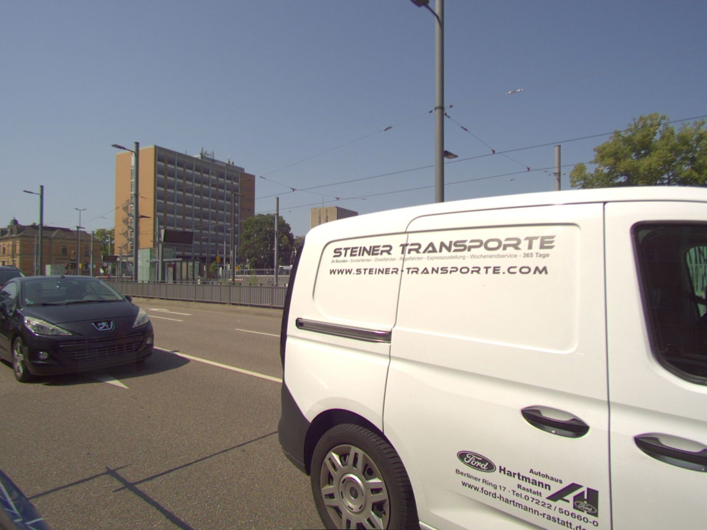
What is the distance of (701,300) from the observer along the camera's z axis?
4.47ft

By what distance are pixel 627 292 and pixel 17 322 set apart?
7047mm

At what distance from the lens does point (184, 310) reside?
19498mm

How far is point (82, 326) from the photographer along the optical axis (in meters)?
5.74

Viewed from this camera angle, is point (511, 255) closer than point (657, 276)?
No

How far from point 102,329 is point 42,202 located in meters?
41.2

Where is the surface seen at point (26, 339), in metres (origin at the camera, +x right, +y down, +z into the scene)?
(-4.21, 0.93, 5.63)

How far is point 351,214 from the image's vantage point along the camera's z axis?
2.53 m

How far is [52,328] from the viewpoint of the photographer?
579 cm

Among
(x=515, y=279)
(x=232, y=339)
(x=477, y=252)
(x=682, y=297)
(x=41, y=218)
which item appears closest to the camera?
(x=682, y=297)

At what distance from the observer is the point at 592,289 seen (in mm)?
1607

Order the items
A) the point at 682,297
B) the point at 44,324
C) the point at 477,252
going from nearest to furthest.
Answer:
the point at 682,297, the point at 477,252, the point at 44,324

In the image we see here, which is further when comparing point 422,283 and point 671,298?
point 422,283

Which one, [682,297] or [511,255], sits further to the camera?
[511,255]

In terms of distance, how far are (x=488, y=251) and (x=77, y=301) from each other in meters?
7.99

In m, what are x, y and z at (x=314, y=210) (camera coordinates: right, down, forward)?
(-0.23, -0.31, 2.60)

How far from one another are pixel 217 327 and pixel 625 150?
38.9ft

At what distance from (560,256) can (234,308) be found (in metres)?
17.1

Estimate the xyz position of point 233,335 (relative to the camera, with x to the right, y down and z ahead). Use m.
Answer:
(-2.94, 1.68, 10.82)

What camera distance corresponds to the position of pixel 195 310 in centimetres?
1885

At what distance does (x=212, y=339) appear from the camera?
9.81 meters

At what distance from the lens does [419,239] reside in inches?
84.3

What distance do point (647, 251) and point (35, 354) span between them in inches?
259
